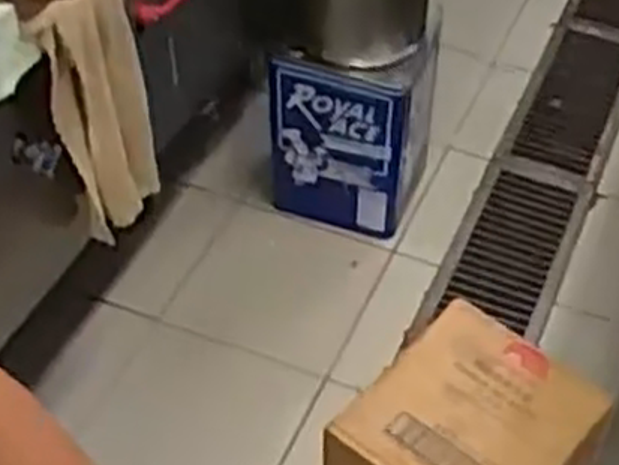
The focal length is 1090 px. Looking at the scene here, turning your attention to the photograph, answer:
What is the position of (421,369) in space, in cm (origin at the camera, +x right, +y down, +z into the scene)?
(13.9, 17.1, 134.1)

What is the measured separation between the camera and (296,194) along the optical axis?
197.6cm

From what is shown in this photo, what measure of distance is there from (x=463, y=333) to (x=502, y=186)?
676 millimetres

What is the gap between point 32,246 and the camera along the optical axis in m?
1.496

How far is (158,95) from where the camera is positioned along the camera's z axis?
4.825 feet

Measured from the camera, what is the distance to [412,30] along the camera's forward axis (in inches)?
65.52

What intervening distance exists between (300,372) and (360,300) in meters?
0.222

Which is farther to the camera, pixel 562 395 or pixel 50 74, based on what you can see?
pixel 562 395

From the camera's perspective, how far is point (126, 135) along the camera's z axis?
1.293 m

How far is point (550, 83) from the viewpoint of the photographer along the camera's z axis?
7.243 ft

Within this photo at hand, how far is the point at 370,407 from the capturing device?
1291mm

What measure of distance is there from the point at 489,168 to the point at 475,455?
2.873ft

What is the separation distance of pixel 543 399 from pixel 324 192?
2.368ft

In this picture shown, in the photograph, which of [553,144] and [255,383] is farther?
[553,144]

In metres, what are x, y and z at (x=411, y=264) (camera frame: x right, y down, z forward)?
(0.183, 0.058, 1.947)

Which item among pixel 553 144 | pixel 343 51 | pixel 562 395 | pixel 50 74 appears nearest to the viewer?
pixel 50 74

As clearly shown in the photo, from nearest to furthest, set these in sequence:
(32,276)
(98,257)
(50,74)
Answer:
(50,74) < (32,276) < (98,257)

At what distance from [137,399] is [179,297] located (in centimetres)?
18.8

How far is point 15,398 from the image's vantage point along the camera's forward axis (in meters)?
0.585

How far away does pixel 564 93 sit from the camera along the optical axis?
7.116 feet

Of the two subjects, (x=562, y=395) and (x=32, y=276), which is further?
(x=32, y=276)

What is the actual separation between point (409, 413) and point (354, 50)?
65.0 centimetres

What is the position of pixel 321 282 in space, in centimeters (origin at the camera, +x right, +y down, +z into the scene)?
(2.3, 9.1, 196.9)
